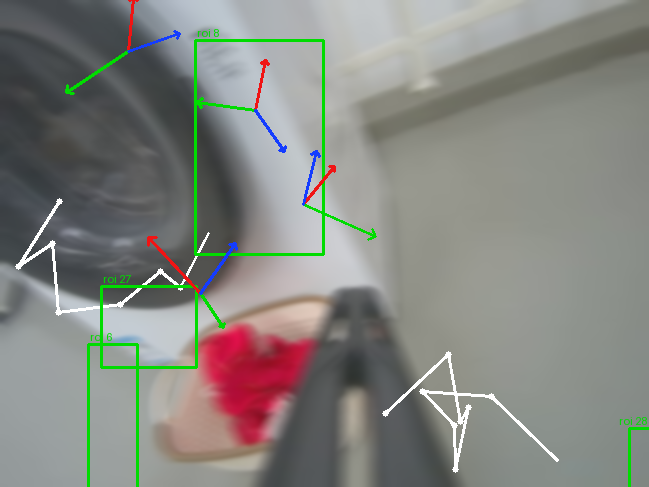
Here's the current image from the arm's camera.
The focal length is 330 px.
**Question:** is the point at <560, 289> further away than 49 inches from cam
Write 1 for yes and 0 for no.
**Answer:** 0

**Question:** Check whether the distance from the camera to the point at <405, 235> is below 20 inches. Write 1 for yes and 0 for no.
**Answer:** 0

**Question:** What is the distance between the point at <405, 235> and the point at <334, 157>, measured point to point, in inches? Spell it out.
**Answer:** Thirteen inches

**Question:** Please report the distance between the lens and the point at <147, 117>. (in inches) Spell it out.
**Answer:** Thirteen inches

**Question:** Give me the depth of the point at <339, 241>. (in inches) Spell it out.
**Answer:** Nineteen inches

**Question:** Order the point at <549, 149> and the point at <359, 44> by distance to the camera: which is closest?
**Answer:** The point at <549, 149>

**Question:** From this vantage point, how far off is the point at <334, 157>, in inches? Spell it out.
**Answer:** Nineteen inches

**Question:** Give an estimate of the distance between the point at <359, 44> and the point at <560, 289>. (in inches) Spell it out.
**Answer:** Forty inches

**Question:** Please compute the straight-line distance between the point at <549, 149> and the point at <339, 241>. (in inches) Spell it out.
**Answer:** Twenty-four inches

